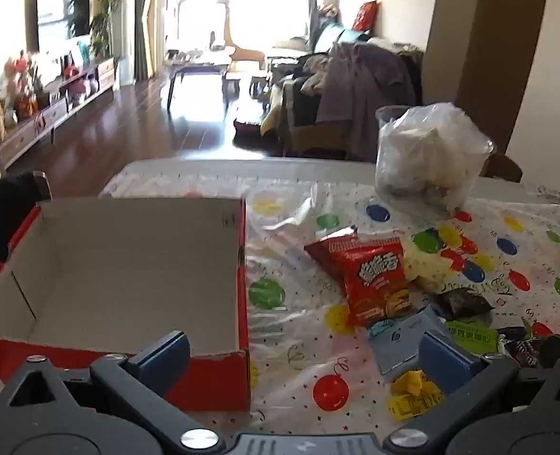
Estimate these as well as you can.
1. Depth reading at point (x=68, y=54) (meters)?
3.06 metres
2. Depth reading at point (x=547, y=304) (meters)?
0.43 metres
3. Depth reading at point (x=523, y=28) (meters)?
1.77 metres
